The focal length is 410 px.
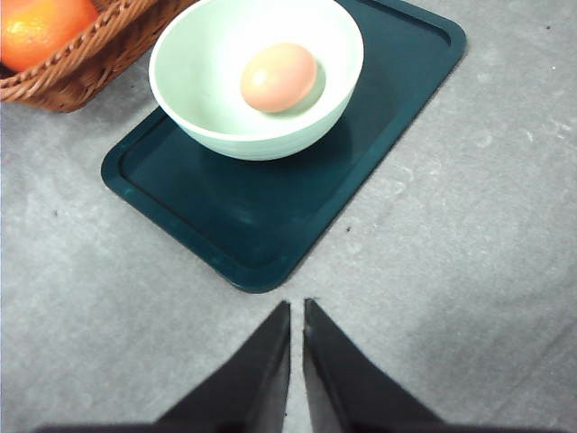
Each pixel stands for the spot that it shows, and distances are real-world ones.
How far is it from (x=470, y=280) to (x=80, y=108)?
1.039ft

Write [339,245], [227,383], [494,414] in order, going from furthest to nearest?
[339,245] → [494,414] → [227,383]

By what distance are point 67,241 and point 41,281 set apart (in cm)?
3.0

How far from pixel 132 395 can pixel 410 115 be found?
25.5 centimetres

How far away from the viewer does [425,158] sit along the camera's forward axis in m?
0.287

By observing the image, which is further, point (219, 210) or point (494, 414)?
point (219, 210)

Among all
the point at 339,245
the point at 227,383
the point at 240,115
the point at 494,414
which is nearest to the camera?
the point at 227,383

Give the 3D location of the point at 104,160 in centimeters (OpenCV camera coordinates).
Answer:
(-14.1, -4.1, 30.1)

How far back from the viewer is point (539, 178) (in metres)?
0.274

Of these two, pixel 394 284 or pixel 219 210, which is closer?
pixel 394 284

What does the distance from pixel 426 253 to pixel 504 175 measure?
0.262 feet

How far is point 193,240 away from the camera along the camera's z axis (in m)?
0.265

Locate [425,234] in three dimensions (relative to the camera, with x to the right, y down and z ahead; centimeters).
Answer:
(8.3, 1.2, 26.2)

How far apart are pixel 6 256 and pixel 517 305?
32.9 cm

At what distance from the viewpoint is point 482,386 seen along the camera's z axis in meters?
0.223

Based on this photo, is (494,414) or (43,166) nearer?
(494,414)

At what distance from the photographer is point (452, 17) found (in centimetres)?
34.4

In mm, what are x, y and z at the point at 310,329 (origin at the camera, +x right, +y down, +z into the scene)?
(4, 29, 103)

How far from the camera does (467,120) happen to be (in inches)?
11.73

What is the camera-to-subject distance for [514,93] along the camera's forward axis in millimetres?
306

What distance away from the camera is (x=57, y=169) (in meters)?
0.306

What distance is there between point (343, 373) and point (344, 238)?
18.6 centimetres

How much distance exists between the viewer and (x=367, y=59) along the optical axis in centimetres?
32.6
